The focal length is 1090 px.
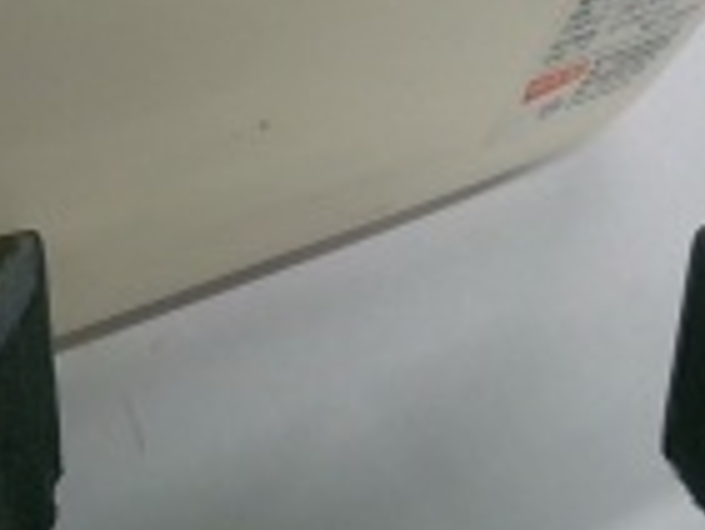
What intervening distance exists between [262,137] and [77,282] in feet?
0.10

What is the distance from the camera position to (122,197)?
3.78 inches

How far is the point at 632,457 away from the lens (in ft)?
0.49

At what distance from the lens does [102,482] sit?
5.04 inches

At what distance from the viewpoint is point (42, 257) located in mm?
97

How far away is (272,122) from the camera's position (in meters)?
0.11

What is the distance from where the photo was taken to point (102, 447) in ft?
0.43

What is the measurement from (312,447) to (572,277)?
0.05 m

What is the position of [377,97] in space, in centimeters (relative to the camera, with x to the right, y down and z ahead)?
(0.2, -1.7, 11.6)

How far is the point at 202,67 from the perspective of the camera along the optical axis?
3.73 inches

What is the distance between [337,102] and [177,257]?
2.9cm

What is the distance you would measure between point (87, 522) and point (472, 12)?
0.07m

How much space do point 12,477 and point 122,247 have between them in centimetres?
3.7

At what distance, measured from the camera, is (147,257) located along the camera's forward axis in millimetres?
124

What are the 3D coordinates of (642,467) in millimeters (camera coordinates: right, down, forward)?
(40, 28, 150)

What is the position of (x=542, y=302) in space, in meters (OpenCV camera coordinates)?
(0.028, 0.006, 0.162)

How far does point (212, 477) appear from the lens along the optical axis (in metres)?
0.13
